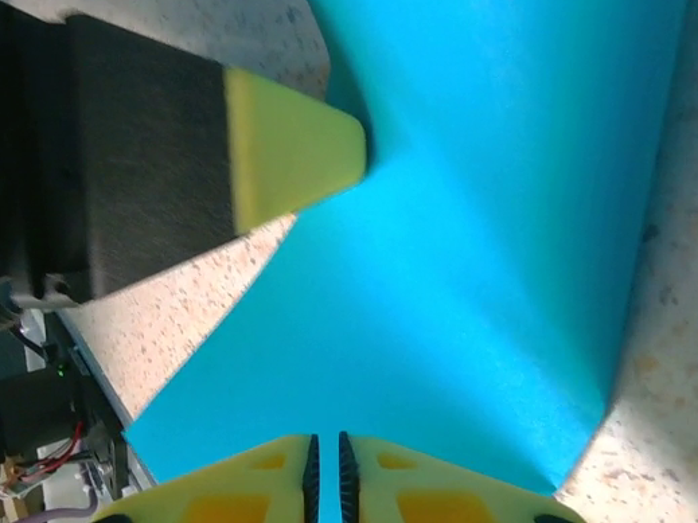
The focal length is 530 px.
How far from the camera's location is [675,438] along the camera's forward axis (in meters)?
0.091

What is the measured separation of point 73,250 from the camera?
0.118 m

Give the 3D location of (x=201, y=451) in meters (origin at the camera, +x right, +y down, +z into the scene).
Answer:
(-0.074, 0.095, 0.258)

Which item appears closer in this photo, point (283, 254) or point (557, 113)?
point (557, 113)

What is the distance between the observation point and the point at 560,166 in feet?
0.317

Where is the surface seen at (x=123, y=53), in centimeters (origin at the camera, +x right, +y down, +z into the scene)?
(-4.5, -4.2, 10.3)

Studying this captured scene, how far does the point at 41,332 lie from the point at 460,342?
52.5 centimetres

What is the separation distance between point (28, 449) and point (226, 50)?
36.3 cm

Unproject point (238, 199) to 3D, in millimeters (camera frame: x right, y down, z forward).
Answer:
(-23, -13, 110)

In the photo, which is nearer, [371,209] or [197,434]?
[371,209]

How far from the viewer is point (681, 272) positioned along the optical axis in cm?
8.6

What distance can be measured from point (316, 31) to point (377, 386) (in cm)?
9.8

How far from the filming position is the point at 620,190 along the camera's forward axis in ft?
0.294

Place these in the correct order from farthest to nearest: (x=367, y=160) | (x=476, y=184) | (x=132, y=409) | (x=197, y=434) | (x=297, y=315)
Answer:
(x=132, y=409)
(x=197, y=434)
(x=297, y=315)
(x=367, y=160)
(x=476, y=184)

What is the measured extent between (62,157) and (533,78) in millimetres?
97

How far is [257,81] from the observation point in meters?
0.107

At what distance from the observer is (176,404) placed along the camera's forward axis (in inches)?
10.81

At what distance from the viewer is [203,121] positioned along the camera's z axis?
106 mm

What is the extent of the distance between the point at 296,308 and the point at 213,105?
0.081m

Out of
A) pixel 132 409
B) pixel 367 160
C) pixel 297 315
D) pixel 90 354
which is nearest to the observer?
pixel 367 160

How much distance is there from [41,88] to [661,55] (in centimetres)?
11.6

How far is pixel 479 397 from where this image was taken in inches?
4.70

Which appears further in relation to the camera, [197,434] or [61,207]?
[197,434]
